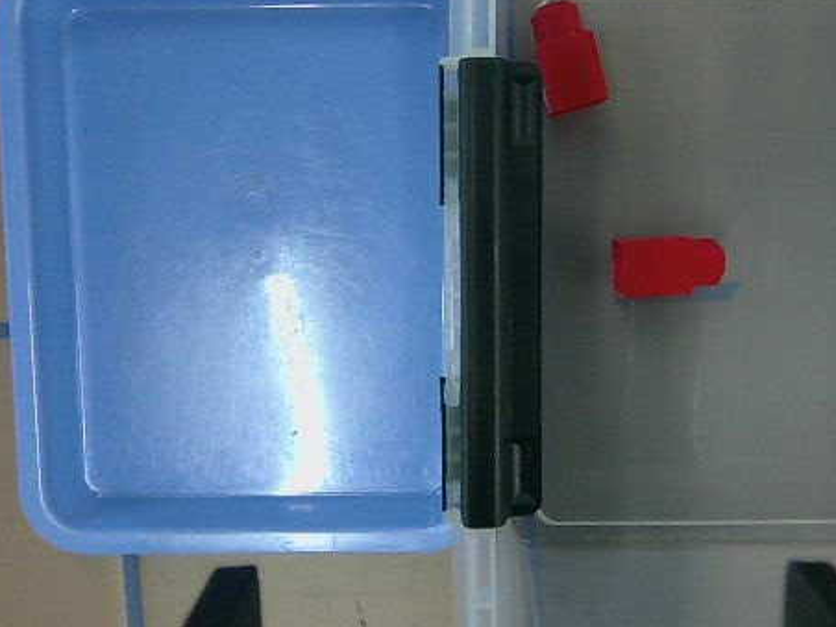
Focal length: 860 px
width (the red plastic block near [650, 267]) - 3.1 centimetres
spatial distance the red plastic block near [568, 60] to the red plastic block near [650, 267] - 11.9 centimetres
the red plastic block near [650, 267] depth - 46.3 centimetres
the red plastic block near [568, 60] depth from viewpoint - 45.0 centimetres
